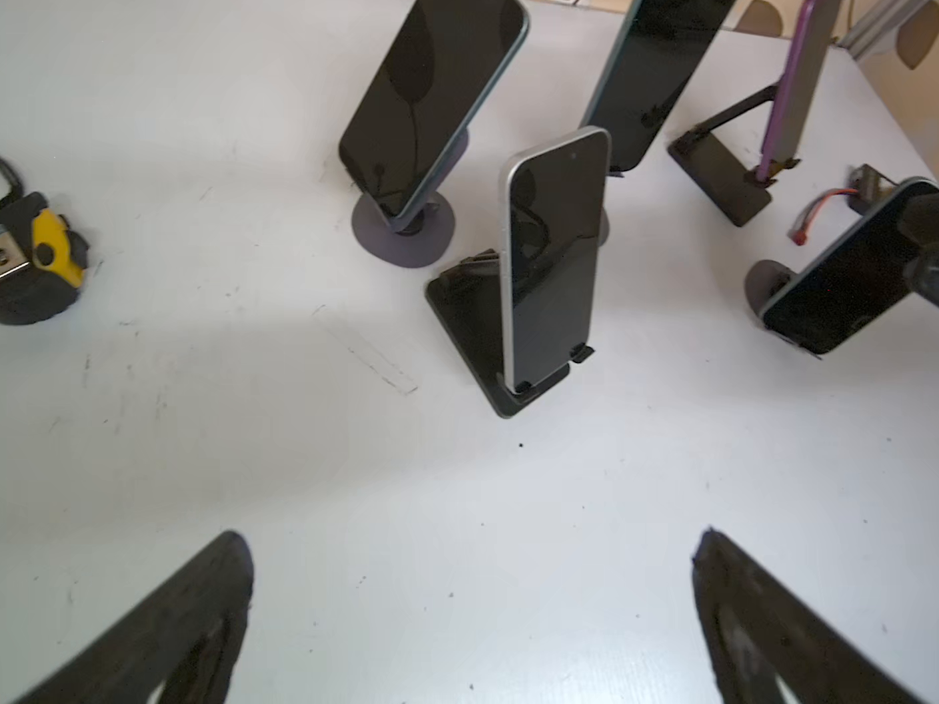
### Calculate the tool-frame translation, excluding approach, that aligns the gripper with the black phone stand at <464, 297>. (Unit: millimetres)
It's 4 millimetres to the left and 67 millimetres down.

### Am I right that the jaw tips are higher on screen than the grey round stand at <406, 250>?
No.

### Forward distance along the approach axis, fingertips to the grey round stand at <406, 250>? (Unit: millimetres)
Still 283 millimetres.

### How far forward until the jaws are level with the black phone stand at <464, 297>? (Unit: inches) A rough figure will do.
10 inches or so.

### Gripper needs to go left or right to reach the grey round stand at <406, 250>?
Looks like left.

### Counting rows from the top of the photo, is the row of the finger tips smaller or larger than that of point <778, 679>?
The row number is smaller for the finger tips.

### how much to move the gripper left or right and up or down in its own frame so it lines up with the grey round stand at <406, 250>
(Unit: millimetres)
The in-plane displacement from the gripper axis to the grey round stand at <406, 250> amounts to 51 millimetres to the left and 39 millimetres down.

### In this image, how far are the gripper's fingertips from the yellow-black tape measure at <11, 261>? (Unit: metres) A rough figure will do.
0.32 metres, roughly.

